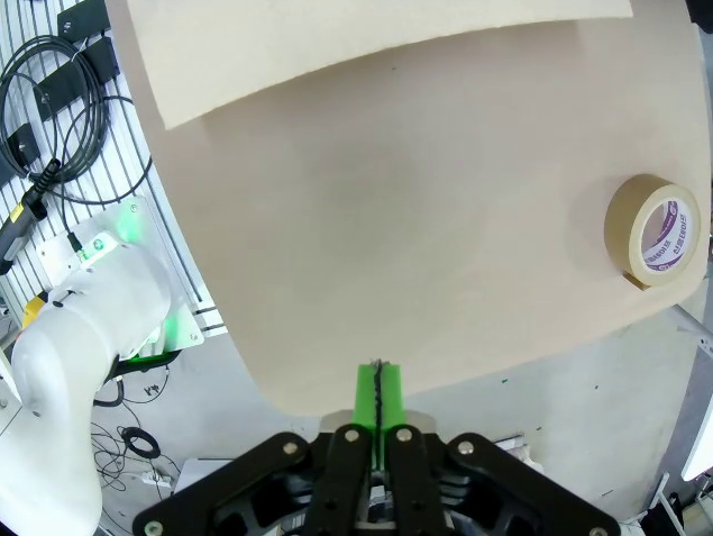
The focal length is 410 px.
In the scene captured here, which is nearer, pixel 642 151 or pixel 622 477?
pixel 642 151

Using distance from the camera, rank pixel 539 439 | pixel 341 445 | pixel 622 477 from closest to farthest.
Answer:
pixel 341 445 → pixel 539 439 → pixel 622 477

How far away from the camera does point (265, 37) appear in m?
0.210

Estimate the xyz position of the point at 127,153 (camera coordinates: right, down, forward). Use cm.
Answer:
(-31.3, -15.8, 47.3)

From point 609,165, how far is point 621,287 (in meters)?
0.146

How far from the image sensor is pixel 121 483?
6.191 feet

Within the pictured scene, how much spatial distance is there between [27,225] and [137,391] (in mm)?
1347

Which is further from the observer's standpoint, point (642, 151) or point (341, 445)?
point (642, 151)

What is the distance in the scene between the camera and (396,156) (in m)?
0.344

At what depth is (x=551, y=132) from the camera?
0.333 metres

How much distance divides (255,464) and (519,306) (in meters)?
0.372

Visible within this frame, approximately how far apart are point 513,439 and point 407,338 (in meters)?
1.588

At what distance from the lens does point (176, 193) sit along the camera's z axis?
0.351 m

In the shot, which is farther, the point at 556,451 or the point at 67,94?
the point at 556,451

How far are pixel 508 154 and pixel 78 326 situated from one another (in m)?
0.468

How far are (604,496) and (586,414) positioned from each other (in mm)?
1055

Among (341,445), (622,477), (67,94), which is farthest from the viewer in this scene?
(622,477)

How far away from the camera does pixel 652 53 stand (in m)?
0.293

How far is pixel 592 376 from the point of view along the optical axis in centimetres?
155.8

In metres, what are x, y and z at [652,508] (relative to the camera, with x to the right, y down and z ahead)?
(2.410, 1.930, 2.171)

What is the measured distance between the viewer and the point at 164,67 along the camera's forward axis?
214 millimetres

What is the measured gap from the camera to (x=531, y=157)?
0.343 m

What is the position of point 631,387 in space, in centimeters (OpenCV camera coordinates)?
(137.5, 58.6, 161.4)
